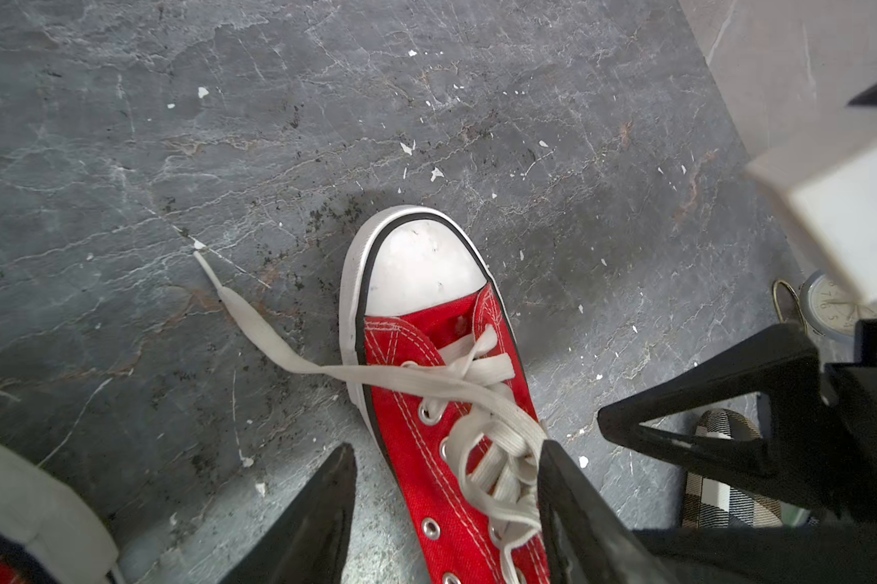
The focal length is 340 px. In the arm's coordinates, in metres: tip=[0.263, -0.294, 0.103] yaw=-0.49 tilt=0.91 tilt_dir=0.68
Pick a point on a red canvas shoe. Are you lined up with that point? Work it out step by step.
Red canvas shoe: at (432, 374)
Where the gripper would land if it went straight down: (393, 450)
Error right in the image ~ 0.008 m
Error up in the image ~ 0.027 m
Image right, in the arm's axes = (cos(yaw), sin(yaw)) = (cos(-0.49), sin(-0.49)) = (0.882, -0.471)
Image up, in the arm's axes = (-sin(yaw), cos(yaw)) = (0.471, 0.882)
Move = error right * image right + error up * image up = 0.008 * (0.882, -0.471) + 0.027 * (0.471, 0.882) = (0.020, 0.020) m
Goal = tip + move = (0.263, -0.294) + (0.020, 0.020) = (0.283, -0.274) m
Distance to move = sqrt(0.020**2 + 0.020**2) = 0.028 m
Lined up (within 0.02 m)? 0.028 >= 0.02, so no
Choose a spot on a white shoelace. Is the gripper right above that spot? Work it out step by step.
White shoelace: at (500, 486)
Where the gripper would land if it went straight down: (393, 450)
Error right in the image ~ 0.034 m
Error up in the image ~ -0.010 m
Image right, in the arm's axes = (cos(yaw), sin(yaw)) = (cos(-0.49), sin(-0.49)) = (0.882, -0.471)
Image up, in the arm's axes = (-sin(yaw), cos(yaw)) = (0.471, 0.882)
Move = error right * image right + error up * image up = 0.034 * (0.882, -0.471) + (-0.010) * (0.471, 0.882) = (0.025, -0.025) m
Goal = tip + move = (0.263, -0.294) + (0.025, -0.025) = (0.288, -0.319) m
Distance to move = sqrt(0.025**2 + (-0.025)**2) = 0.035 m
Lined up (within 0.02 m)? 0.035 >= 0.02, so no
